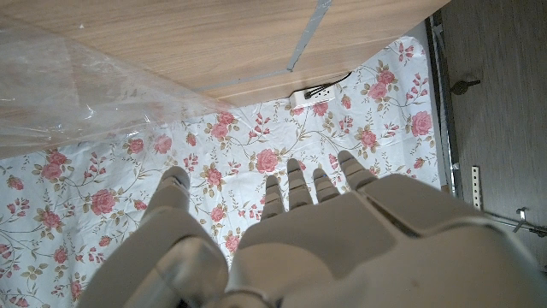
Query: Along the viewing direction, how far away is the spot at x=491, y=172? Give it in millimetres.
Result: Close to 1220 mm.
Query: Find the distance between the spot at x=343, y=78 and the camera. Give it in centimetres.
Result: About 56.8 cm from the camera.
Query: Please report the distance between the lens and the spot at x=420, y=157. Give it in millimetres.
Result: 692 mm.
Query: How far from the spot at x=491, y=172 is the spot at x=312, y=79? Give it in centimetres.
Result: Approximately 150.2 cm.
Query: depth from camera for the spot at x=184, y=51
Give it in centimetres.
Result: About 24.9 cm.
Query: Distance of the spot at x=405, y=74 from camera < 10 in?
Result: No
